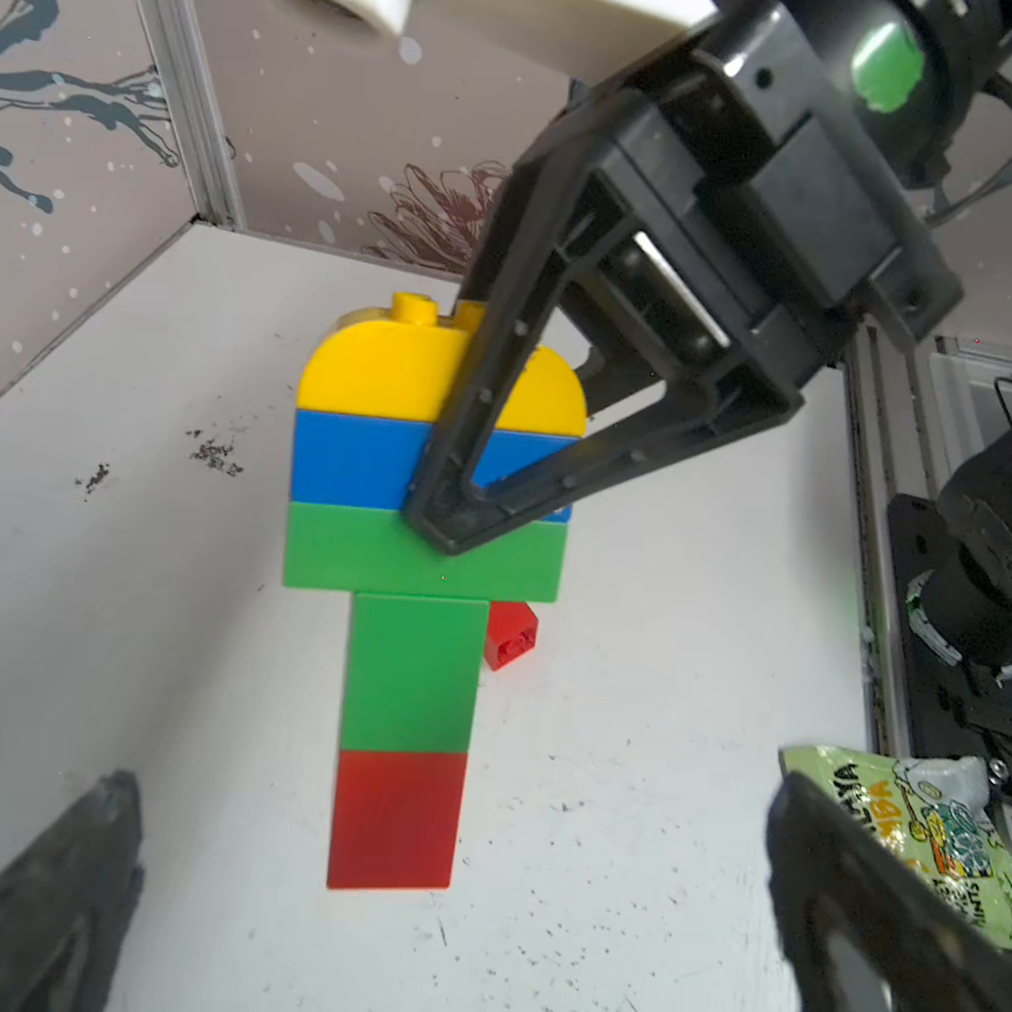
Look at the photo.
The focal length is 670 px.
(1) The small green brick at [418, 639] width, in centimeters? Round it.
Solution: 3 cm or so.
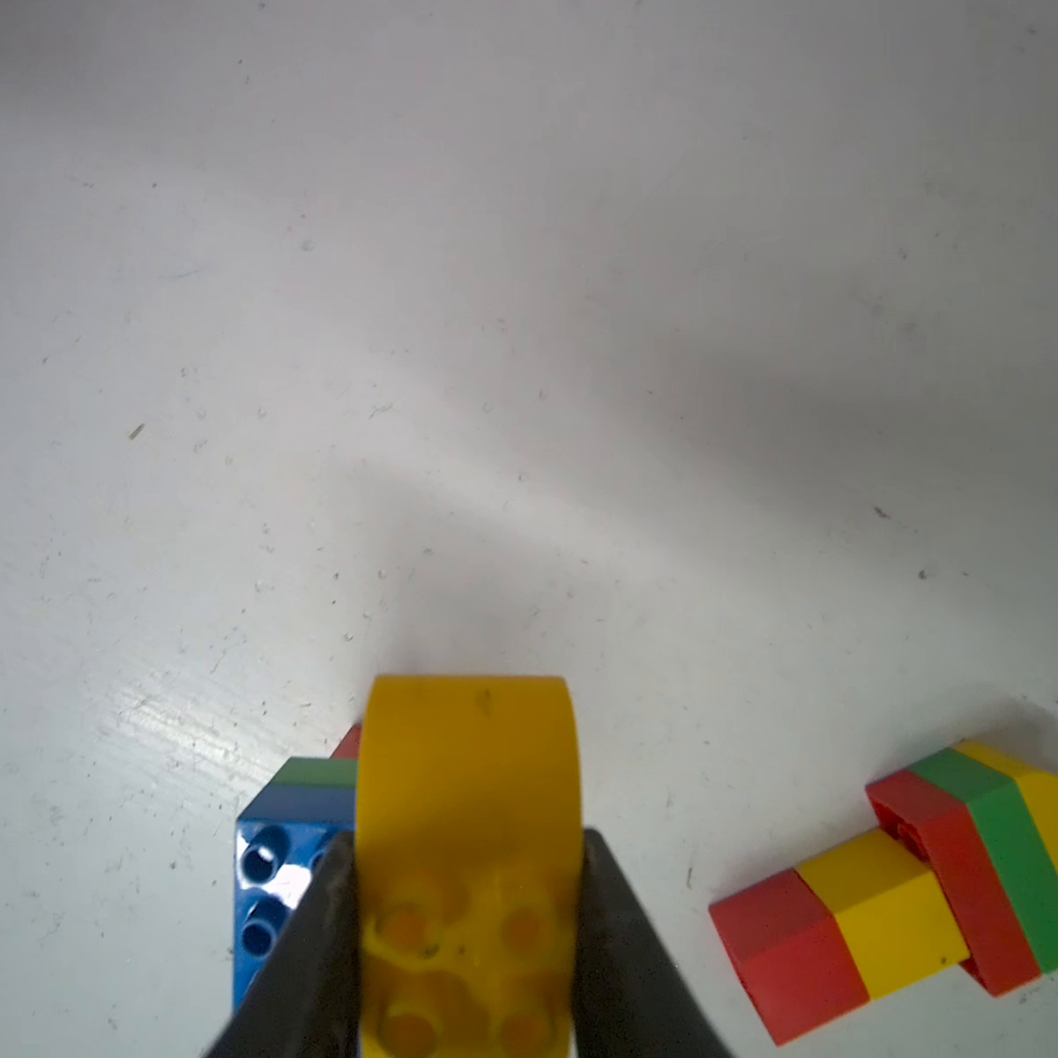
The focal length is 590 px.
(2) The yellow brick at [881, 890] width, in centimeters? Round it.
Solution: 4 cm or so.
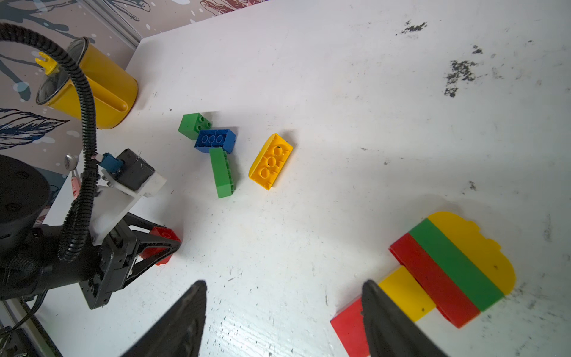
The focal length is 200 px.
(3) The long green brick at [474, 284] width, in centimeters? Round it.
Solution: 2 cm or so.
